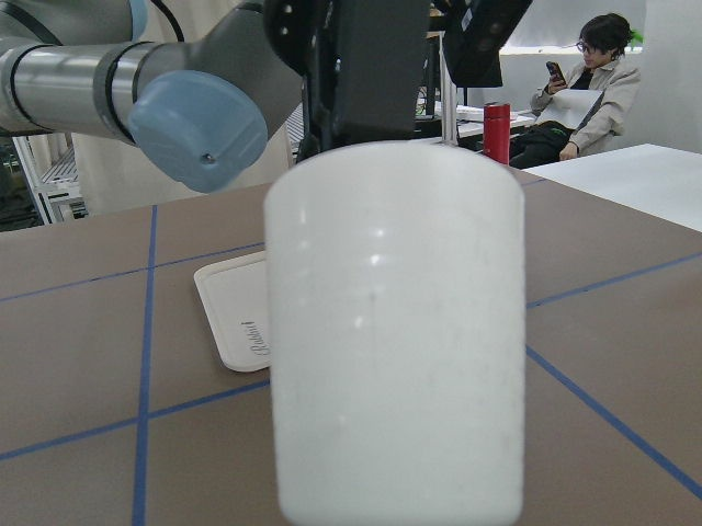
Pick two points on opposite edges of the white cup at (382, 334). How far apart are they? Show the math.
Actual size ≈ 7.9 cm
Opposite edges: (271, 334), (523, 334)
Apparent size = 523 - 271 = 252 px
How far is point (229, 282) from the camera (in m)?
0.77
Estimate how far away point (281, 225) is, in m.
0.16
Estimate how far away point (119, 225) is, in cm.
109.8
